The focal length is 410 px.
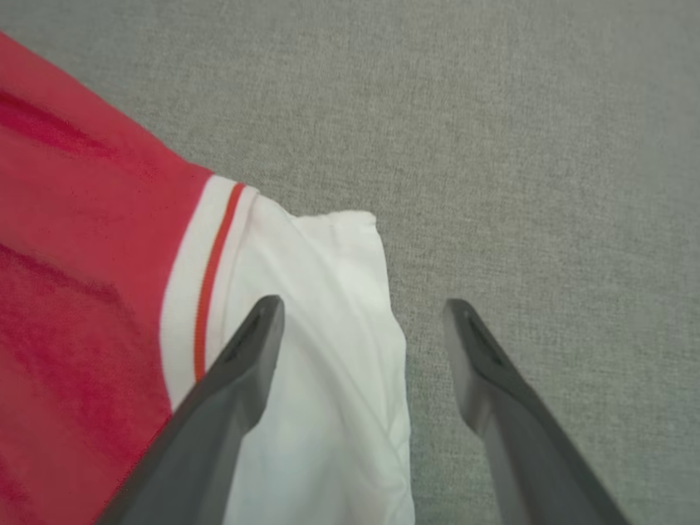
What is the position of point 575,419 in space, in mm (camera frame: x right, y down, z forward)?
(84, 59, 149)

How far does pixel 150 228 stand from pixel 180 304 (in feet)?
0.11

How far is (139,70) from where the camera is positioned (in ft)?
0.59

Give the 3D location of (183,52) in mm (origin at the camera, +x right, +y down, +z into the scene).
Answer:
(-76, -96, 185)

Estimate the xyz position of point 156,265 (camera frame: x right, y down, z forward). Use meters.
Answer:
(-0.067, 0.001, 0.140)

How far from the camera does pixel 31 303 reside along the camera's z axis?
0.451 ft

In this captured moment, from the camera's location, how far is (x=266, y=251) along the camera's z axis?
14.2cm

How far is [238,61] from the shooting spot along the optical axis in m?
0.19

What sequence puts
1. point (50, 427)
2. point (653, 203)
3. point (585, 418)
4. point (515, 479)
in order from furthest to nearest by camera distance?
point (653, 203) → point (585, 418) → point (50, 427) → point (515, 479)

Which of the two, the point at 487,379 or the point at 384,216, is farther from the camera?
the point at 384,216

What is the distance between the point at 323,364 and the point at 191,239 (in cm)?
6.5

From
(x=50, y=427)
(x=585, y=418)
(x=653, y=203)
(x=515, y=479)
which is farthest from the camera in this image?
(x=653, y=203)

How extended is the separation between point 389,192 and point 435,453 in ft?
0.34

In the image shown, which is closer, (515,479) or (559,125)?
(515,479)

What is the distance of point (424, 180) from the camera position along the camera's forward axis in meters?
0.17

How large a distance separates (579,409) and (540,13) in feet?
0.68

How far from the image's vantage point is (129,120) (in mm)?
160

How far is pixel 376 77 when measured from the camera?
0.19 meters

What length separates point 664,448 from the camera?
149 mm

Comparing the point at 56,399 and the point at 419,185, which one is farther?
the point at 419,185

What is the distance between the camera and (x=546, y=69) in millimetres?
207

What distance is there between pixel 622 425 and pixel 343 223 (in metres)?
0.13

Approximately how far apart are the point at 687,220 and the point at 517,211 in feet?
0.28
